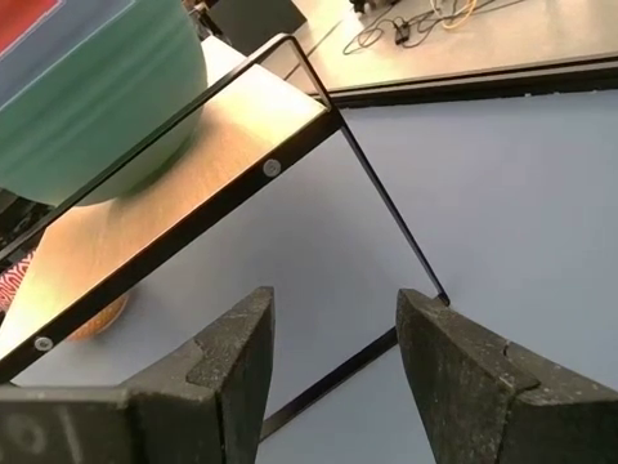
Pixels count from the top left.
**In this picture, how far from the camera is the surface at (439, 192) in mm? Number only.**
346

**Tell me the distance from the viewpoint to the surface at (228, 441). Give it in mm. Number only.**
67

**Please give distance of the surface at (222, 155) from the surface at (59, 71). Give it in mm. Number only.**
79

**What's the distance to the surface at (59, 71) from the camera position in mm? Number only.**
171

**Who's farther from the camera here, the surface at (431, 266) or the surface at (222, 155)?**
surface at (431, 266)

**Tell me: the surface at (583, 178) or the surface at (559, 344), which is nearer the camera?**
surface at (559, 344)

